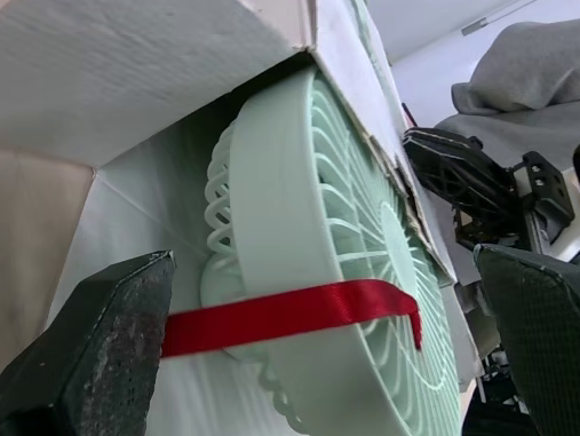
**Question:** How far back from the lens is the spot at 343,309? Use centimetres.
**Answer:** Its depth is about 8.7 cm.

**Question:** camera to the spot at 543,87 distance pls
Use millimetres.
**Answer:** 776 mm, roughly.

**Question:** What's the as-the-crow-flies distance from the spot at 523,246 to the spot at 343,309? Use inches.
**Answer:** Roughly 8.0 in in a straight line.

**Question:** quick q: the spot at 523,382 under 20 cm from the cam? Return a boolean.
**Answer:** true

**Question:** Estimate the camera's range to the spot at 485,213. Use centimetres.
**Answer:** Close to 25.6 cm.

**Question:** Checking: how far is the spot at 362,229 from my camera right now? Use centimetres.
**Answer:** Somewhere near 11.6 cm.

